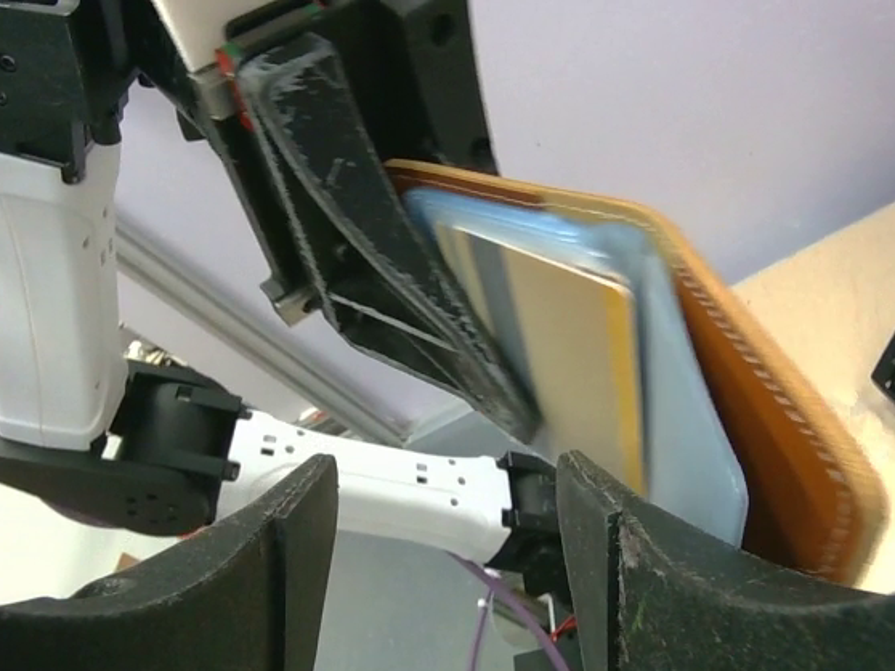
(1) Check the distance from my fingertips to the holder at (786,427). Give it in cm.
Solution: The separation between the fingertips and the holder at (786,427) measures 7.6 cm.
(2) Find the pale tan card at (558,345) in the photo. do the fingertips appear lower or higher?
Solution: The fingertips are lower in the photo.
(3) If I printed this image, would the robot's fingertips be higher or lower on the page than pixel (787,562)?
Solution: The robot's fingertips are higher in the image.
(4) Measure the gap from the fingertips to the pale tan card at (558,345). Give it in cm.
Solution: From the end effector fingertips to the pale tan card at (558,345) it is 3.9 cm.
